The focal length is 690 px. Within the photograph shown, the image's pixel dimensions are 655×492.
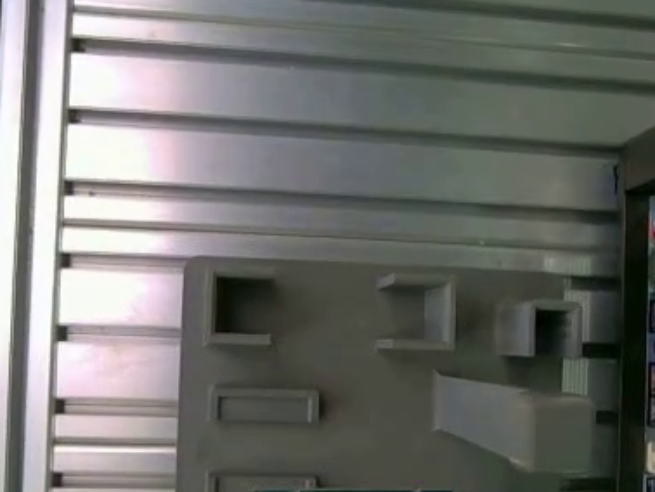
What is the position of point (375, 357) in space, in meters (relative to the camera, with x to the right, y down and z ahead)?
(0.027, 0.063, 0.382)

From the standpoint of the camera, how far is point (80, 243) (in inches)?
14.84

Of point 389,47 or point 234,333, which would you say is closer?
point 234,333

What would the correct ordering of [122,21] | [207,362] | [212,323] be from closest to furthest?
[212,323] < [207,362] < [122,21]

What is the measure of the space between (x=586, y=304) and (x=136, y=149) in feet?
0.904

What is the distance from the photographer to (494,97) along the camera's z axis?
418 mm

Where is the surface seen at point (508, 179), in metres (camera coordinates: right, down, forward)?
(0.106, -0.038, 0.413)

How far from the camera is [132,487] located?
36.3 cm

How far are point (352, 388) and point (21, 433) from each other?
183mm

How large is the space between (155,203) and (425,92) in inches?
6.62

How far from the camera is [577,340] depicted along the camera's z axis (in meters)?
0.359

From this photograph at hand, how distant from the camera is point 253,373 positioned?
372 millimetres

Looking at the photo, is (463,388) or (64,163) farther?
(64,163)

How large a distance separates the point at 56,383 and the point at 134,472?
6.5 centimetres

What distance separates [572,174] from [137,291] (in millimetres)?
263

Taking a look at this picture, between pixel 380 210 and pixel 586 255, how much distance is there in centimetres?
12.7

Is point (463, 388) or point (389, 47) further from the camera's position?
point (389, 47)

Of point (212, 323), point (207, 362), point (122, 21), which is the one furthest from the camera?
point (122, 21)

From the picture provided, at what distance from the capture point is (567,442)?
0.247 metres

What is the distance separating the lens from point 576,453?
0.247 metres

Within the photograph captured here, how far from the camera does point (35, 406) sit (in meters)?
0.361

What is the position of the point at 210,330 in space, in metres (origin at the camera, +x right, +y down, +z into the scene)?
(-0.057, 0.041, 0.334)

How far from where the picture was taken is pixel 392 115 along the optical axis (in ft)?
1.340
